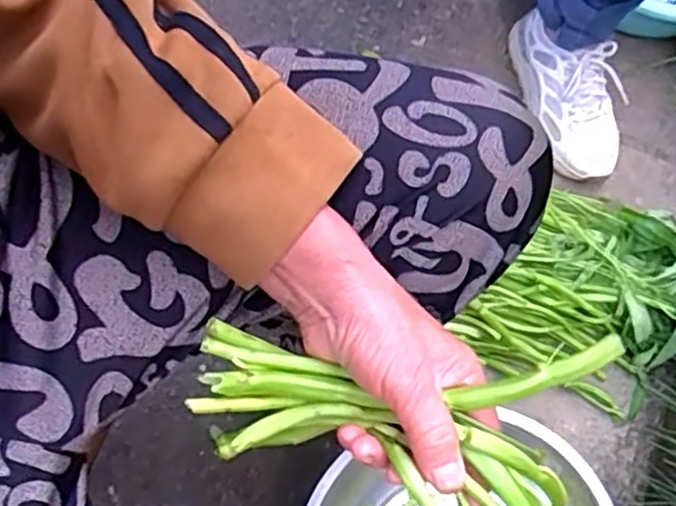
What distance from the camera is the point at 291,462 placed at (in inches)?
29.49

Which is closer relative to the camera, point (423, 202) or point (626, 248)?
point (423, 202)

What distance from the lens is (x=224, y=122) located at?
328 millimetres

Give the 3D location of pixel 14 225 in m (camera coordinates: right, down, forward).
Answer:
(-0.158, -0.013, 0.367)

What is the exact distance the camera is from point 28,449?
1.163 feet

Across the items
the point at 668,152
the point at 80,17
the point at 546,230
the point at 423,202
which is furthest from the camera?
the point at 668,152

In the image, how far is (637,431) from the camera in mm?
769

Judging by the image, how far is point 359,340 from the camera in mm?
331

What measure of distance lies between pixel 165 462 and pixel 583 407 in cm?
46.6

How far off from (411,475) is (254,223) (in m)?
0.140

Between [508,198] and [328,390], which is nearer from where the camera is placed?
[328,390]

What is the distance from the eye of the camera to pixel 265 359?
13.74 inches

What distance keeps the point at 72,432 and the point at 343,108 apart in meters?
0.220

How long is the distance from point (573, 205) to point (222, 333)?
0.601 meters

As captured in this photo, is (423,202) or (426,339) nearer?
(426,339)

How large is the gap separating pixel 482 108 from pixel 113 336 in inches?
9.21

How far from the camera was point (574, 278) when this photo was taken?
2.559ft

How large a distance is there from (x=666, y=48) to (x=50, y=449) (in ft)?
2.997

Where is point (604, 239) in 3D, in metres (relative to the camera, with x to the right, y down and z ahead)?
(0.313, -0.016, 0.800)

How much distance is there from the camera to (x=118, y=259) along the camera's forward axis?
0.384m

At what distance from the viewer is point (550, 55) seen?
0.860 metres

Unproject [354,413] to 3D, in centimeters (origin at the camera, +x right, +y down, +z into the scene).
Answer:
(0.9, 8.2, 35.2)

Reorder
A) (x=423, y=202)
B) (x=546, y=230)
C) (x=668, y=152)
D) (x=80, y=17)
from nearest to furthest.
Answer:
(x=80, y=17) → (x=423, y=202) → (x=546, y=230) → (x=668, y=152)
